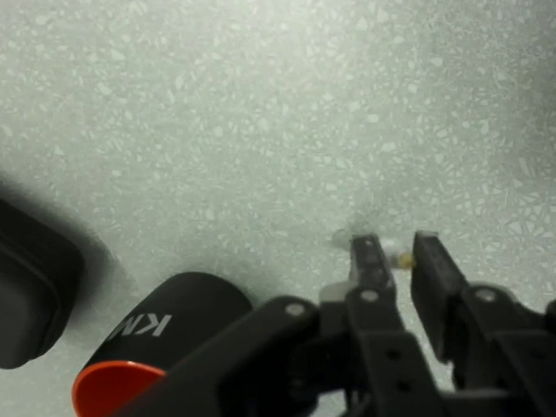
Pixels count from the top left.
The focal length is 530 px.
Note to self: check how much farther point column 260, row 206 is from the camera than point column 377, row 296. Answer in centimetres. About 17.1 centimetres
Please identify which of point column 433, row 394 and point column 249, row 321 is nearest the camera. Point column 433, row 394
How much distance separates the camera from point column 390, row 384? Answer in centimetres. About 8.9 centimetres
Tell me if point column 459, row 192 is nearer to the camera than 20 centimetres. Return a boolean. False
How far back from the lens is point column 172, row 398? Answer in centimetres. About 9.4 centimetres
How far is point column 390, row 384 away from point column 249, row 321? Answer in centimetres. About 3.8 centimetres
